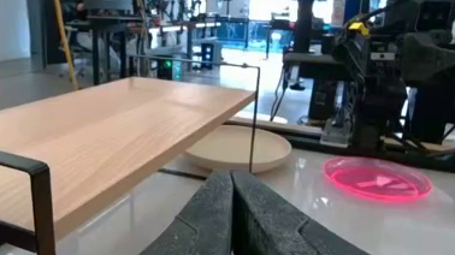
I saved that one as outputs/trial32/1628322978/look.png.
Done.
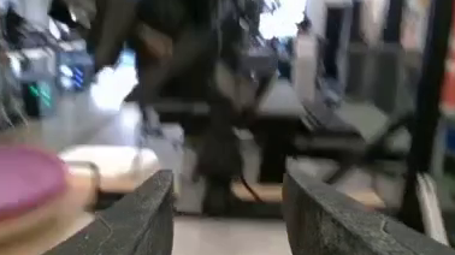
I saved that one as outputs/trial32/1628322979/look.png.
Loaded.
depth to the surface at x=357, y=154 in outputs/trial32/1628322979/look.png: 0.735m
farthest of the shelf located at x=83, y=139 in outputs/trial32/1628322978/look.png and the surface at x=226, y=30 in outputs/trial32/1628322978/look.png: the surface at x=226, y=30 in outputs/trial32/1628322978/look.png
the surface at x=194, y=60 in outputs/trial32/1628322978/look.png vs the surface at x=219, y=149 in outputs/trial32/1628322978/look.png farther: the surface at x=194, y=60 in outputs/trial32/1628322978/look.png
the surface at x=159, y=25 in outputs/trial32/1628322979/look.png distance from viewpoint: 0.301m
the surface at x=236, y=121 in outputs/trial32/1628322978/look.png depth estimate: 0.862m
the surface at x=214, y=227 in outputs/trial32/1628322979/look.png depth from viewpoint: 0.709m
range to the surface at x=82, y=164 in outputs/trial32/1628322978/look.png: 0.255m
